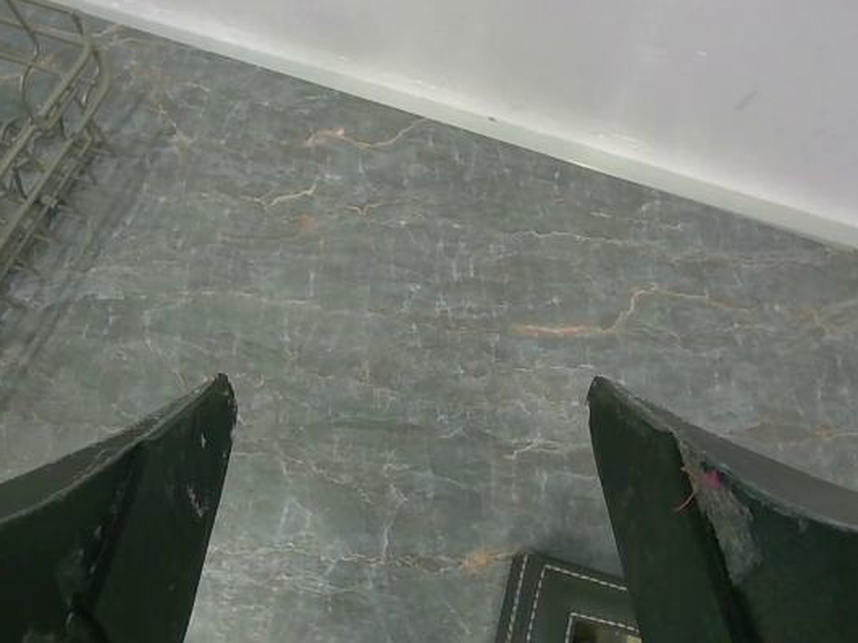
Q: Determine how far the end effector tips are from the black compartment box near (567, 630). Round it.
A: about 24 centimetres
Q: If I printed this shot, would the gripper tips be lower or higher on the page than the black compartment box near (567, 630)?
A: higher
